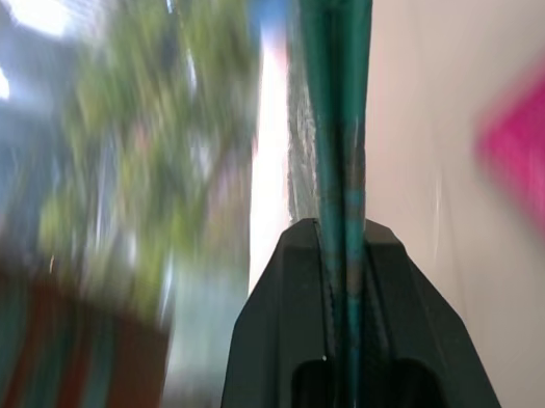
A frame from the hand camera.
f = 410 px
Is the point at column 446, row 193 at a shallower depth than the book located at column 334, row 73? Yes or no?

no

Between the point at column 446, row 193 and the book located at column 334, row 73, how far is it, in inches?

13.8 in

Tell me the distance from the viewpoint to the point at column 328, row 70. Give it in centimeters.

6.3 cm

